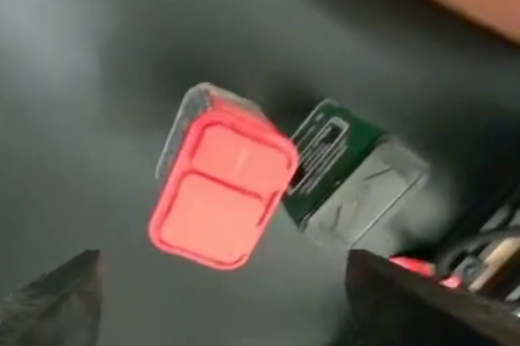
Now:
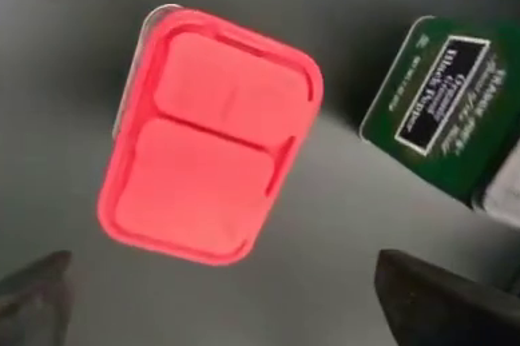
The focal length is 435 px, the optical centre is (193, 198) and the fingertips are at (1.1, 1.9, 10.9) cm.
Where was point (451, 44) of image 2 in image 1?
[331, 123]
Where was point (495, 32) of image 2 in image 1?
[353, 121]
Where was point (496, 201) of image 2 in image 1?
[313, 229]
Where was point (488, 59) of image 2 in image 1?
[343, 138]
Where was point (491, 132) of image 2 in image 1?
[324, 185]
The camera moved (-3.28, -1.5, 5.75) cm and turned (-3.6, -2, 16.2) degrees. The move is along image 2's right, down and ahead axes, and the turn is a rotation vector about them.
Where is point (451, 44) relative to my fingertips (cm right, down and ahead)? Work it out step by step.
Same point in image 1: (331, 123)
Lens distortion: small
Corrected for the turn = (331, 123) rotated by (3.6, 2, -16.2) degrees = (319, 55)
Disparity in x = 319 − 451 = -132 px
Pixels from centre = 319 − 193 = 126 px
Depth = (focal length × move right − pixels from centre × move ahead) ÷ disparity = (435 × (-3.28) − 126 × 5.75) ÷ (-132) = (-1426.8 − 724.5) ÷ (-132) = -2151.3 ÷ (-132) = 16.3 cm
Right of the camera = (x − centre x) × depth ÷ focal length = (451 − 193) × 16.3 ÷ 435 = 9.7 cm
Down from the camera = (y − centre y) × depth ÷ focal length = (44 − 198) × 16.3 ÷ 435 = -5.8 cm
From the fingertips = (right, down, depth) − fingertips = (9.7, -5.8, 16.3) − (1.1, 1.9, 10.9) = (8.6, -7.7, 5.4) cm
Between the fingers? no
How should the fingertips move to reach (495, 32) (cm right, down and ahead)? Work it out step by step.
Same point in image 1: (353, 121)
Lens distortion: small
Corrected for the turn = (353, 121) rotated by (3.6, 2, -16.2) degrees = (340, 46)
Disparity in x = 340 − 495 = -155 px
Pixels from centre = 340 − 193 = 147 px
Depth = (focal length × move right − pixels from centre × move ahead) ÷ disparity = (435 × (-3.28) − 147 × 5.75) ÷ (-155) = (-1426.8 − 845.25) ÷ (-155) = -2272.05 ÷ (-155) = 14.7 cm
Right of the camera ≈ 10.4 cm
Down from the camera ≈ -5.7 cm
From the fingertips = (right, down, depth) − fingertips = (10.4, -5.7, 14.7) − (1.1, 1.9, 10.9) = (9.3, -7.6, 3.8) cm
Between the fingers? no
